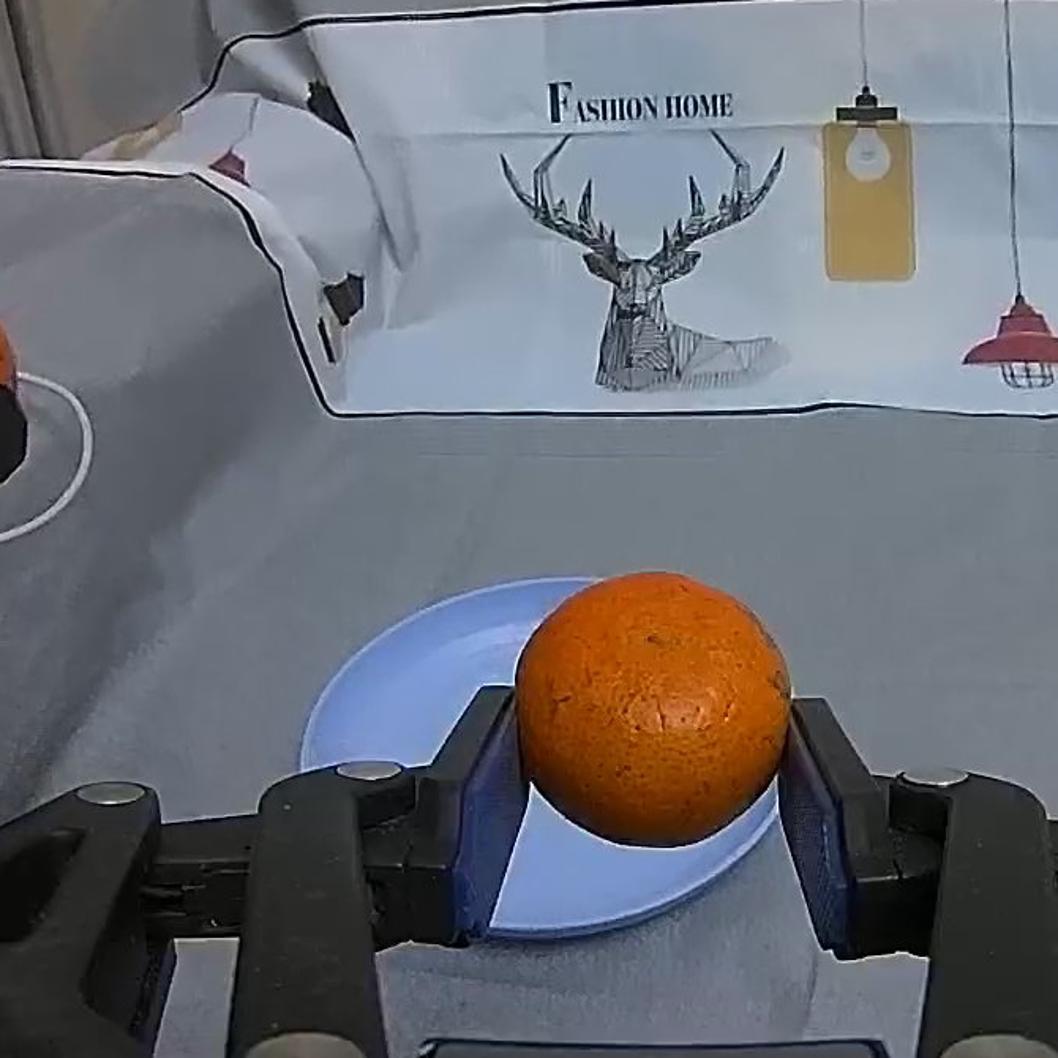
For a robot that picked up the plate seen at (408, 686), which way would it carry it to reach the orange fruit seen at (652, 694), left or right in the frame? right
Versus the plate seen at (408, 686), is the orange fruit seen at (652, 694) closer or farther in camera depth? closer
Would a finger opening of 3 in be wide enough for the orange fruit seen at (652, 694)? yes
